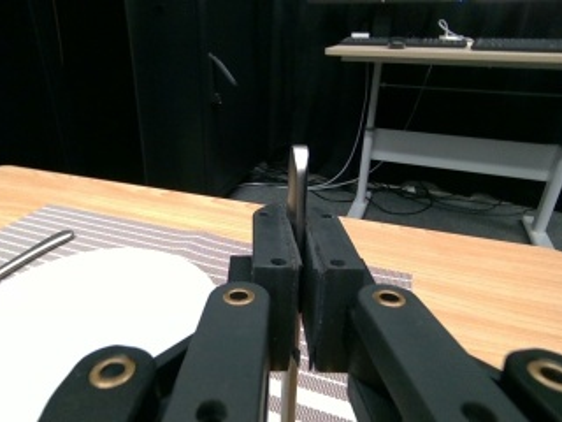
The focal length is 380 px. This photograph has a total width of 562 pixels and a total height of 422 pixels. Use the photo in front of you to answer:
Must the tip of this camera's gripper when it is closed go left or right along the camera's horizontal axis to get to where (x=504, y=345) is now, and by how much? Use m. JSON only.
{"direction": "right", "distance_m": 0.160}

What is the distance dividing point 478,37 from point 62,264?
1.75 metres

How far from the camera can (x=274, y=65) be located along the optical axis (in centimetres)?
196.0

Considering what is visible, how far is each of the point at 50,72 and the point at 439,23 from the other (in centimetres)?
144.0

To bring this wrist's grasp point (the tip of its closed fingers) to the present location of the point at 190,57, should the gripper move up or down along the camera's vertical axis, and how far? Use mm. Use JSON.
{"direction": "up", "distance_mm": 580}

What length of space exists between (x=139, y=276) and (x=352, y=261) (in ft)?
0.97

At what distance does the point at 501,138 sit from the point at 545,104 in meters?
0.19

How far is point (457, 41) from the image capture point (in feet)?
4.41

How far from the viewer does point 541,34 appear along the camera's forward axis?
1499 mm

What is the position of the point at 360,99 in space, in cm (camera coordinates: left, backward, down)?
(-38.2, -186.1, -53.7)

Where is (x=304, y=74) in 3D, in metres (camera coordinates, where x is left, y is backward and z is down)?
(-0.116, -1.921, -0.683)

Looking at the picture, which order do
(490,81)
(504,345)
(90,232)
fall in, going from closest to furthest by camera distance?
(504,345), (90,232), (490,81)

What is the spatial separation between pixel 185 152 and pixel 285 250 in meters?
1.56

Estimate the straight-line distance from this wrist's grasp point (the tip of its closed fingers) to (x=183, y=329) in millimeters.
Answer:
203

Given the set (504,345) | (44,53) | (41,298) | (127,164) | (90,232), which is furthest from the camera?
(127,164)

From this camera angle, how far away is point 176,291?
0.32 metres

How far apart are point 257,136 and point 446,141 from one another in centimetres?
93.9

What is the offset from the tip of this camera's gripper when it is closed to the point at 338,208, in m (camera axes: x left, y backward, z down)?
(-0.261, -1.695, -0.019)

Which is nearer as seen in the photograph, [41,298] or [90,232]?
[41,298]

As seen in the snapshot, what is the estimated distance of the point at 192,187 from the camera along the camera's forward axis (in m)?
1.64

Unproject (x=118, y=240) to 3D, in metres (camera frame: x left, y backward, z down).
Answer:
(0.178, -0.407, 0.032)

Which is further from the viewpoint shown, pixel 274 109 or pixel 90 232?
pixel 274 109

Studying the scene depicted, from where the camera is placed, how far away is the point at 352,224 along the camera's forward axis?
0.44m

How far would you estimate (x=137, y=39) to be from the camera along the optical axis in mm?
1310

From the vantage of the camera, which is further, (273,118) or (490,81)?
(273,118)

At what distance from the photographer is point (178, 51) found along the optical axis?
1.40 m

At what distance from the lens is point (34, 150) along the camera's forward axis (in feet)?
4.49
